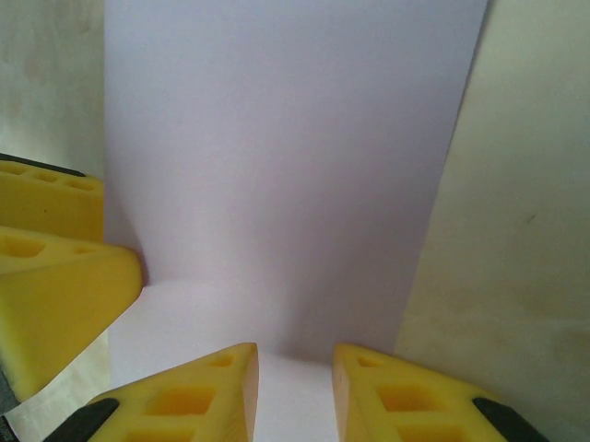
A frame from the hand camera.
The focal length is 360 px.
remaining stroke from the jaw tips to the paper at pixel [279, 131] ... 3 centimeters.
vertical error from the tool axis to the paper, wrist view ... 5 centimeters up.
